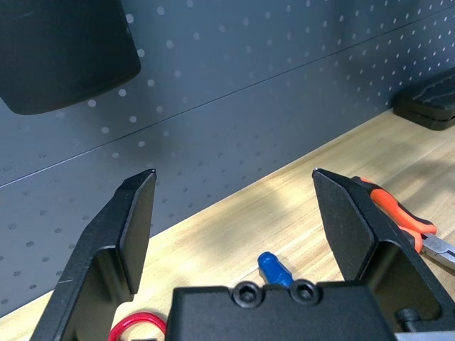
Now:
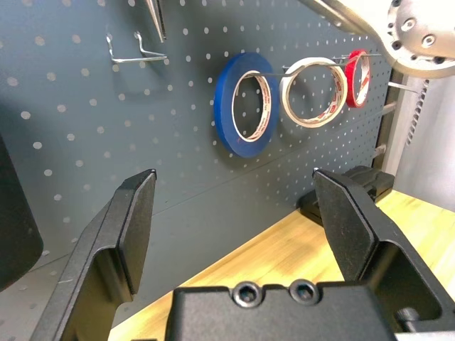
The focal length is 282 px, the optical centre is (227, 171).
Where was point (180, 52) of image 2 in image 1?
out of view
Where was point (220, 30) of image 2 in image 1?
out of view
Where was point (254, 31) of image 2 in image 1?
out of view
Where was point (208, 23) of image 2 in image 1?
out of view
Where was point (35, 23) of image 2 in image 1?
out of view
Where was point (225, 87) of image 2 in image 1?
out of view
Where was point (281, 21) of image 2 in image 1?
out of view
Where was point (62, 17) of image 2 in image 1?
out of view
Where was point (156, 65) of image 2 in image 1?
out of view
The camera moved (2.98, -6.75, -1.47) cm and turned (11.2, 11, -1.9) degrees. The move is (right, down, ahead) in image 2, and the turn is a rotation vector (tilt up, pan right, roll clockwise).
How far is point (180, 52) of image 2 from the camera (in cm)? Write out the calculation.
In image 1: out of view, so can't triangulate
Estimated depth ≈ 26.1 cm
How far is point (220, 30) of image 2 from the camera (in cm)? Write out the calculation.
In image 1: out of view, so can't triangulate
Estimated depth ≈ 28.3 cm
